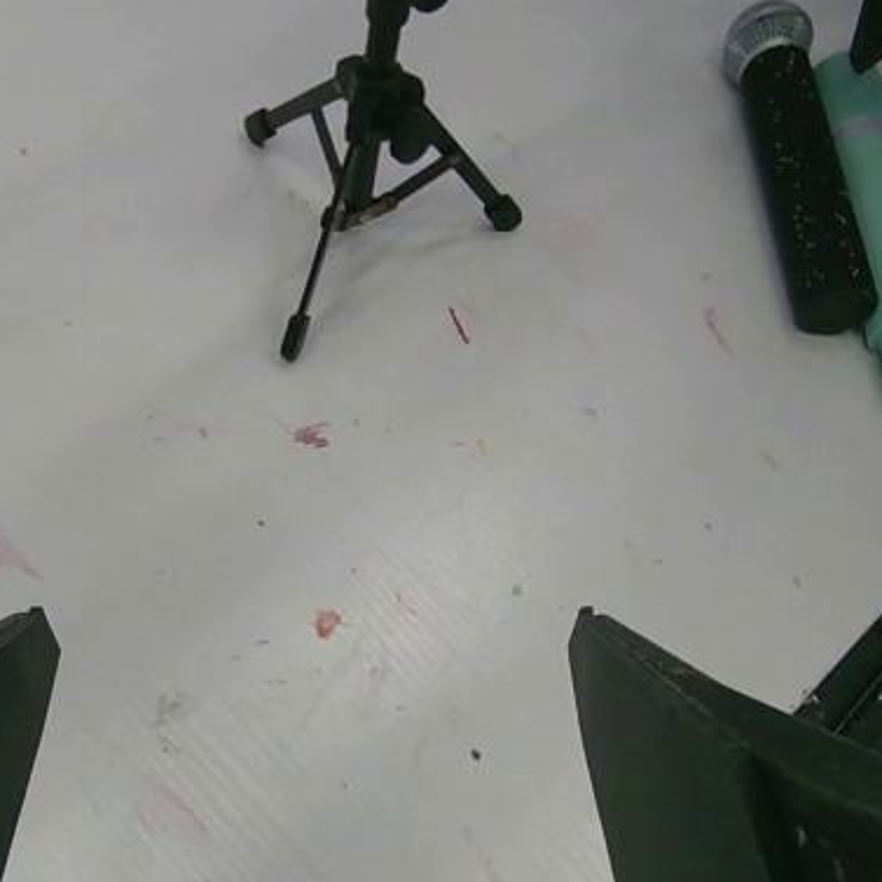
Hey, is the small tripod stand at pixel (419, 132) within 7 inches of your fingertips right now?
no
